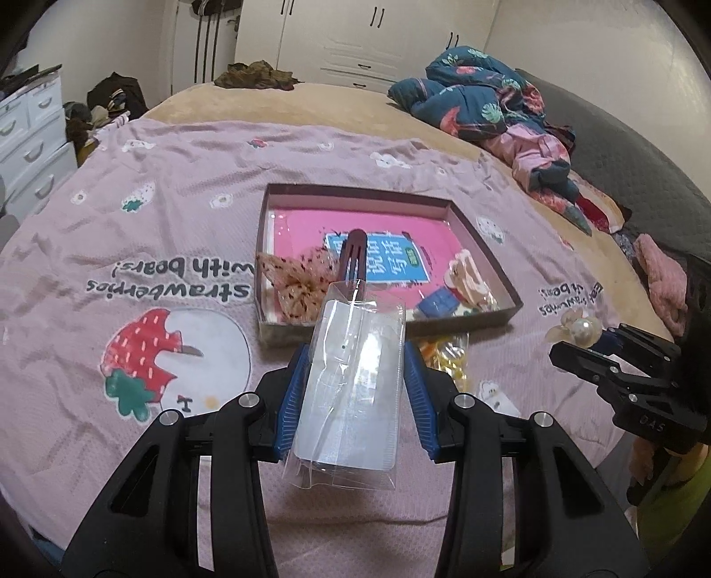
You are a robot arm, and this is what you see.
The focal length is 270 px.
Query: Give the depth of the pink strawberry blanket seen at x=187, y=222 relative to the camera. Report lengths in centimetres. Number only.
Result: 29.8
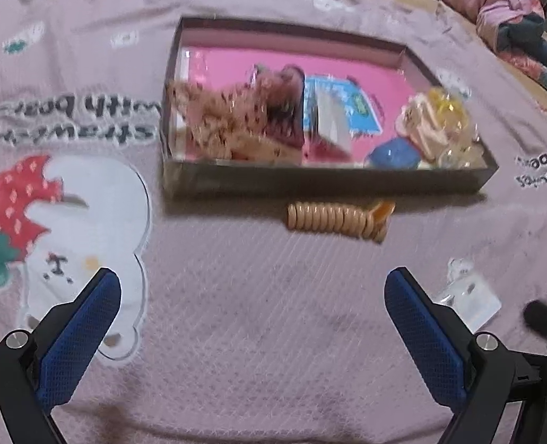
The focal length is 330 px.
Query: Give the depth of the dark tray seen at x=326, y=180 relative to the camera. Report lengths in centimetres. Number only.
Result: 22.3
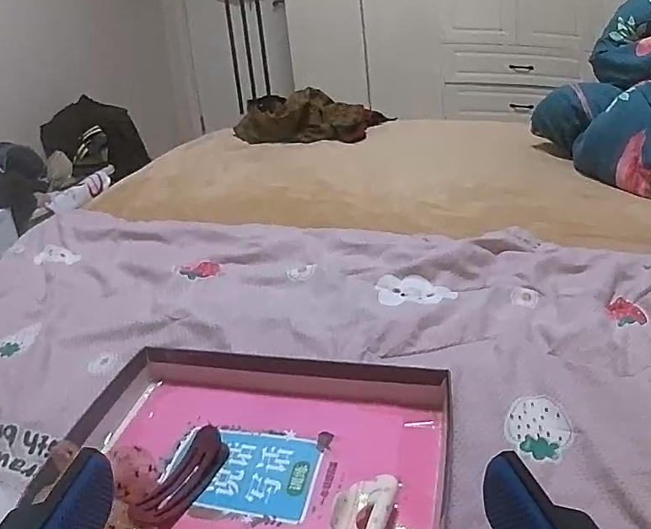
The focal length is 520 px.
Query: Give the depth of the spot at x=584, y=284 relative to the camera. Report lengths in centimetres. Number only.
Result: 59.1
